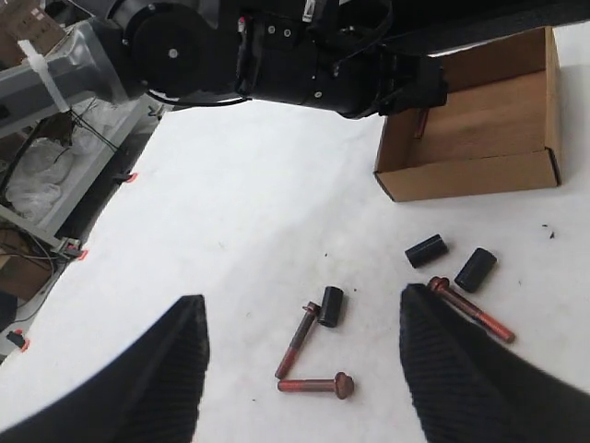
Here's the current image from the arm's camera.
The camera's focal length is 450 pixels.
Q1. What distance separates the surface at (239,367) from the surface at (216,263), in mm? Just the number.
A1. 135

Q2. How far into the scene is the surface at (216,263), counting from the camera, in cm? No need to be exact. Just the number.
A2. 52

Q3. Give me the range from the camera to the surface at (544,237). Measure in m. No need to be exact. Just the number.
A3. 0.34

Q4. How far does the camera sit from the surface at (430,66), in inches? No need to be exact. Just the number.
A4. 15

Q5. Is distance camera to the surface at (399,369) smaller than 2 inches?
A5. No.

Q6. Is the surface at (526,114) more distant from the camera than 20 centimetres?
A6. Yes.

